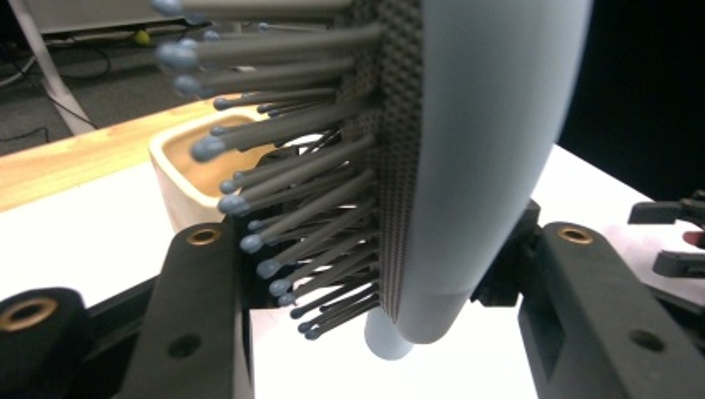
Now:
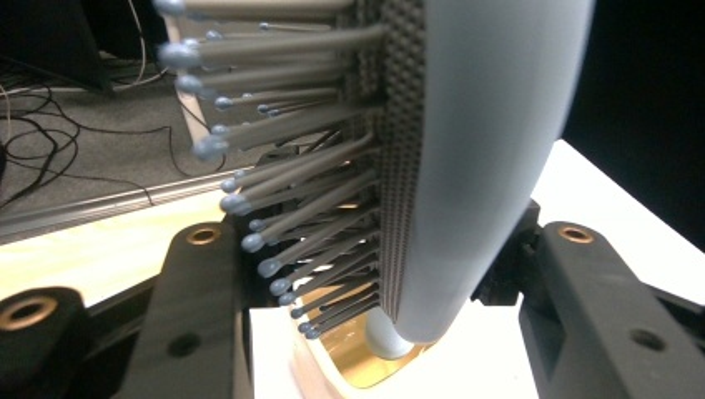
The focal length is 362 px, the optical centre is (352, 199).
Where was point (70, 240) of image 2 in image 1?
out of view
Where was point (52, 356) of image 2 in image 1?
on the gripper
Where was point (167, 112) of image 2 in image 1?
[39, 114]
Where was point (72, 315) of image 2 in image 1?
on the gripper
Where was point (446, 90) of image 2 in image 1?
on the gripper
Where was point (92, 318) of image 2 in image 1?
on the gripper
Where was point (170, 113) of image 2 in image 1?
[43, 116]
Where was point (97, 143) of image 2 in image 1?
out of view
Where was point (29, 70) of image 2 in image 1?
out of view
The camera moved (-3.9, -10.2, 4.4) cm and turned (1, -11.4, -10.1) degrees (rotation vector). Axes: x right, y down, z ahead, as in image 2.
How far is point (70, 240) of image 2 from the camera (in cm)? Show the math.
Match in image 1: out of view, so can't triangulate
Depth ≈ 34.3 cm
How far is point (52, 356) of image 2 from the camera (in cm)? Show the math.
Match in image 1: it moves with the camera, so can't triangulate
Depth ≈ 5.4 cm
